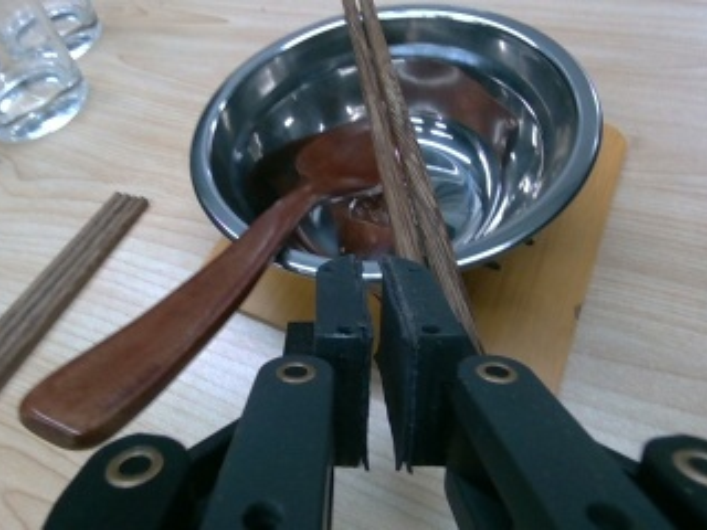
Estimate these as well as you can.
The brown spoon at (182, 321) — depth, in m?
0.100 m.
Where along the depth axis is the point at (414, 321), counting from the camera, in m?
The point at (414, 321) sits about 0.079 m away.
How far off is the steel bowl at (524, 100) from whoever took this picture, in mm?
Estimated at 180 mm.
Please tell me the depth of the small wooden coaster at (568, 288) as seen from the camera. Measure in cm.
About 17.1 cm.
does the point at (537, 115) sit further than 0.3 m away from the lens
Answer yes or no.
No.
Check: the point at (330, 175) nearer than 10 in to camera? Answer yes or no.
Yes.
